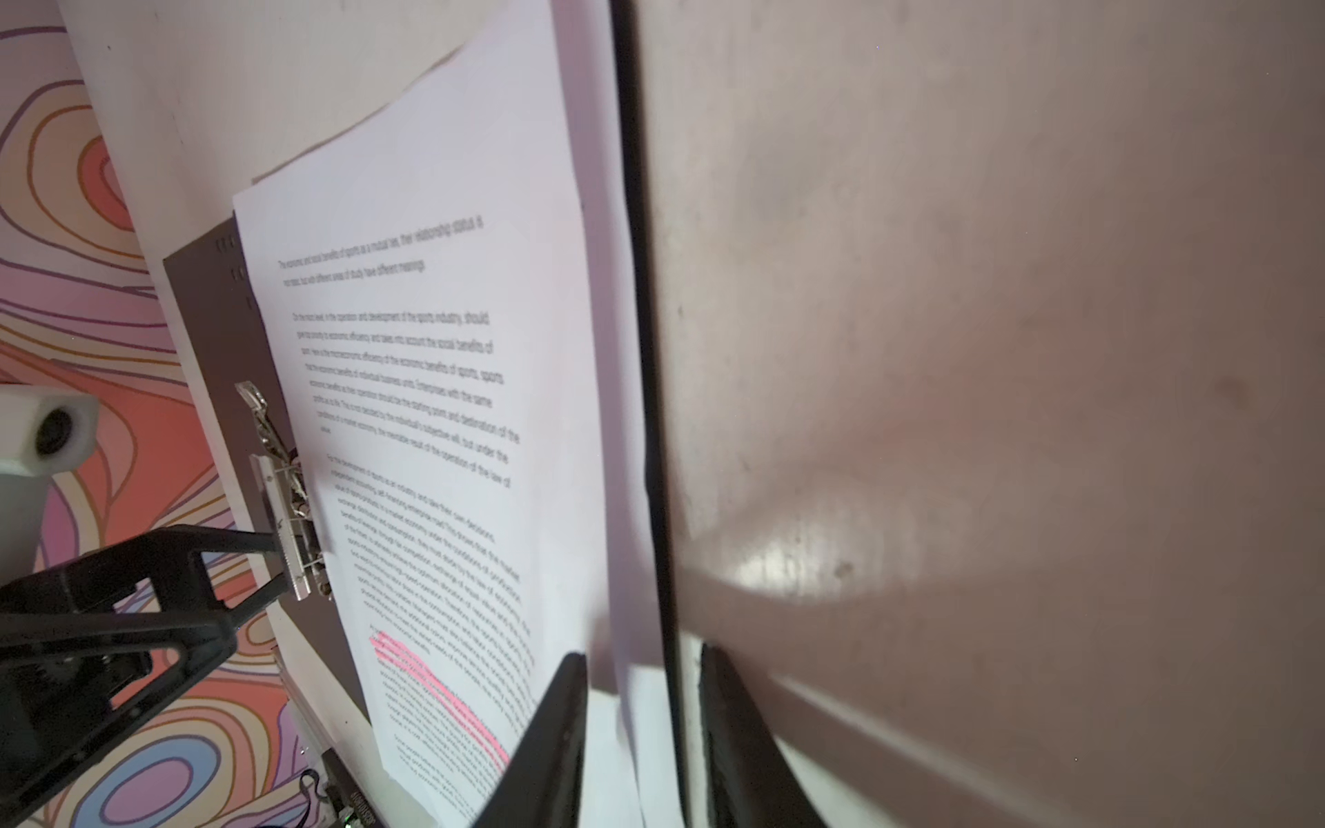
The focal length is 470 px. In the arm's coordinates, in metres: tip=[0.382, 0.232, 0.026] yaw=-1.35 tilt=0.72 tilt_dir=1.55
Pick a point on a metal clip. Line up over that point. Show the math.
Metal clip: at (278, 470)
Where the gripper would land: (665, 647)
Error right in the image ≈ -0.217 m
Error up in the image ≈ -0.017 m (measured in the arm's xy plane; from this camera angle, the point appears above the landing spot)
Image right, in the arm's axes = (cos(yaw), sin(yaw)) = (cos(-1.35), sin(-1.35)) = (0.219, -0.976)
Image up, in the arm's axes = (-sin(yaw), cos(yaw)) = (0.976, 0.219)
Move = error right × image right + error up × image up = -0.217 × (0.219, -0.976) + (-0.017) × (0.976, 0.219) = (-0.064, 0.208) m
Goal = tip + move = (0.382, 0.232) + (-0.064, 0.208) = (0.318, 0.440) m
Distance to move = √((-0.064)² + 0.208²) = 0.218 m
Lined up to begin with (within 0.02 m)? 0.218 ≥ 0.02, so no
